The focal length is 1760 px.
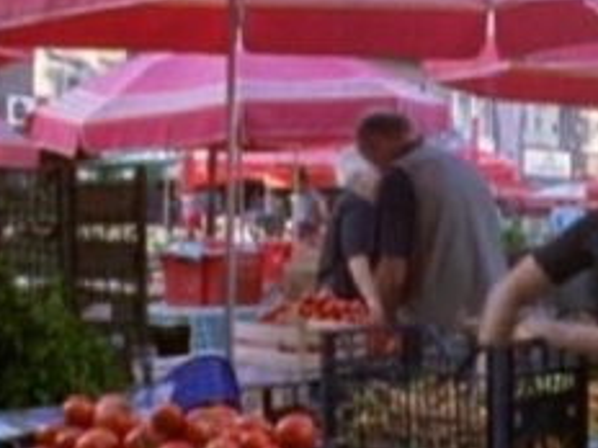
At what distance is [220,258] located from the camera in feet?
38.1

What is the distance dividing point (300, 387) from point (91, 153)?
748 centimetres

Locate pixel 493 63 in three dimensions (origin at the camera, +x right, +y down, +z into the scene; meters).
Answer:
(0.92, -0.76, 8.36)

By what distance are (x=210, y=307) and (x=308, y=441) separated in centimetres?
756

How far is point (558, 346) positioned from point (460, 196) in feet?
9.72

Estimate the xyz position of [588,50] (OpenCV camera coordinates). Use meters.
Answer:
(1.42, -0.85, 8.70)

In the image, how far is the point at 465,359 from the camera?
461cm

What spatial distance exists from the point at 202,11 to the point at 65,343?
2.22 metres

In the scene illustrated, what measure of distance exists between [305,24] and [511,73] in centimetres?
311

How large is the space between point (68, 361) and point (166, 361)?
10.4 ft

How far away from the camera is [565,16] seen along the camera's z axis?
246 inches

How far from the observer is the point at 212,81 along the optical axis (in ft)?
37.6

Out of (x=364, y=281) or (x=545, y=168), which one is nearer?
(x=364, y=281)

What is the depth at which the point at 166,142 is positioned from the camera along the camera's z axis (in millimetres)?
11619

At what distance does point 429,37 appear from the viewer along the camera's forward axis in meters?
7.26

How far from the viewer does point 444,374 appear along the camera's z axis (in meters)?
4.66

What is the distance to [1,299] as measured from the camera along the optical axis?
5583 millimetres

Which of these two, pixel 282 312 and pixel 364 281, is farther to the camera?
pixel 282 312

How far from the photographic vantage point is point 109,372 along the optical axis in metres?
5.98

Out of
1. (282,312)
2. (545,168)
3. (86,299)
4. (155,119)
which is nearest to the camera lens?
(86,299)

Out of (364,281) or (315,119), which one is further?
(315,119)

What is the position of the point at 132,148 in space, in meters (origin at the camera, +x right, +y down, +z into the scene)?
(-1.11, -0.51, 11.84)

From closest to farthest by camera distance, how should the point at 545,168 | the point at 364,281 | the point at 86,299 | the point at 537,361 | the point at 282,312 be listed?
1. the point at 537,361
2. the point at 86,299
3. the point at 364,281
4. the point at 282,312
5. the point at 545,168
